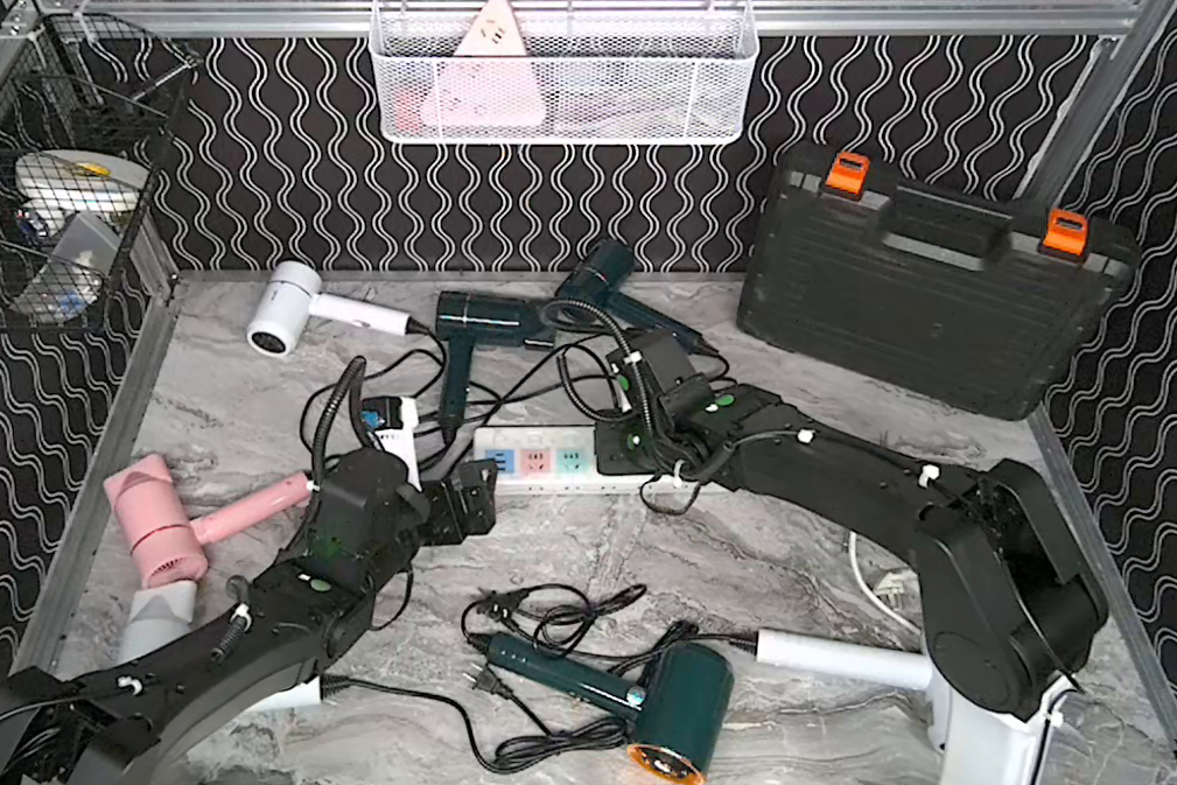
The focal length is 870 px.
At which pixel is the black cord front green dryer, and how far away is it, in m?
(572, 615), 0.878 m
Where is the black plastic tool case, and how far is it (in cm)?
(978, 307), 95.2 cm
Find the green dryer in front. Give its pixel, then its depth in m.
(678, 706), 0.815 m
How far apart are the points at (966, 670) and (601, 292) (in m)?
0.704
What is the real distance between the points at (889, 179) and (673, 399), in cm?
39.8
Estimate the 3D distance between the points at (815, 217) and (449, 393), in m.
0.470
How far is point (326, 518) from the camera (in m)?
0.668
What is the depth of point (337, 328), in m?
1.166
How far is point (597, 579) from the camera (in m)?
0.949
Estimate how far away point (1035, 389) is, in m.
1.002
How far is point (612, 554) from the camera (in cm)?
96.9
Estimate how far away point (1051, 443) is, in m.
1.129
